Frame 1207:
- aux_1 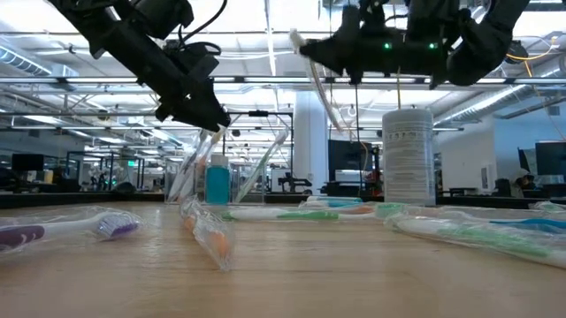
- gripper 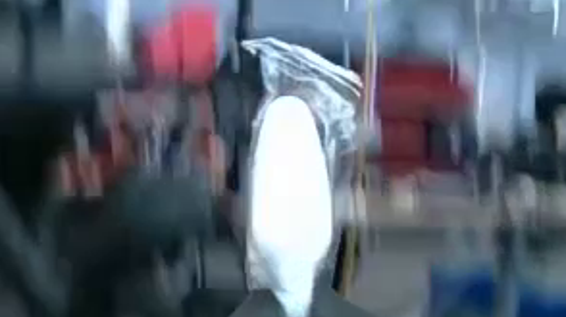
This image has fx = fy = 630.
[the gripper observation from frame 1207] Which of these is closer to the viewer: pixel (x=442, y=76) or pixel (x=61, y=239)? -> pixel (x=61, y=239)
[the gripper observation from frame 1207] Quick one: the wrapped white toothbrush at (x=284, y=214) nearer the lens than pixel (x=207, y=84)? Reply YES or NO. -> YES
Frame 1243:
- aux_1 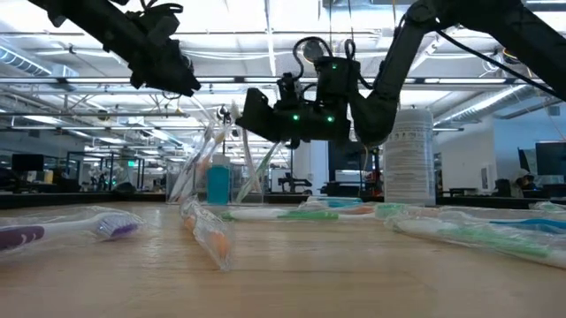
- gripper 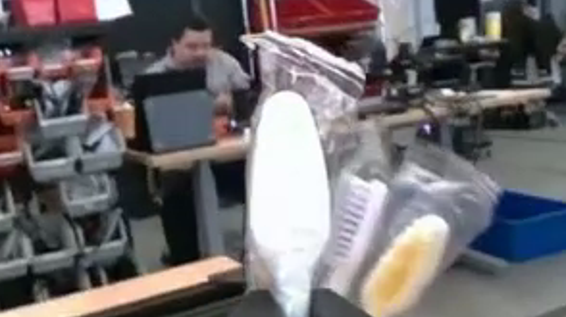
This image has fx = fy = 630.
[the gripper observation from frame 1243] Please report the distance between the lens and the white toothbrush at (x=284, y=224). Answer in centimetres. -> 11 cm
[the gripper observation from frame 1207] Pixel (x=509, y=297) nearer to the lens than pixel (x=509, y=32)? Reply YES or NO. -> YES
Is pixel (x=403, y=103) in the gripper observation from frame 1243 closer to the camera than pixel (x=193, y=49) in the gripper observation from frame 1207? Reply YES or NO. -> NO
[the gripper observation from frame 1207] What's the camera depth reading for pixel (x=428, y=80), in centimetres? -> 459 cm
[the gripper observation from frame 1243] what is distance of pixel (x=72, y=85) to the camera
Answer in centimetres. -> 196 cm
